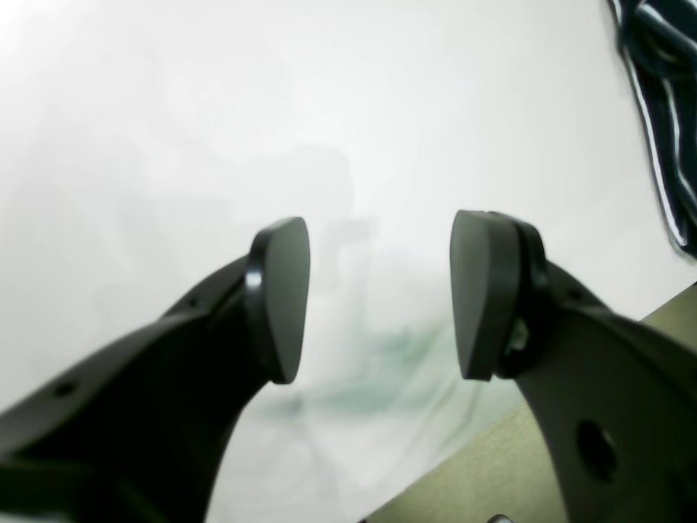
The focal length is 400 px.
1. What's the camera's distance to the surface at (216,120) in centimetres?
Roughly 17.5 cm.
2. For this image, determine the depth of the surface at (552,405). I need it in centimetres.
7.9 cm.
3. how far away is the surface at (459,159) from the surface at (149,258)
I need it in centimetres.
Around 15.6 cm, point to point.
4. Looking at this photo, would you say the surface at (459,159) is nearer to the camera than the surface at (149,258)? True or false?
False
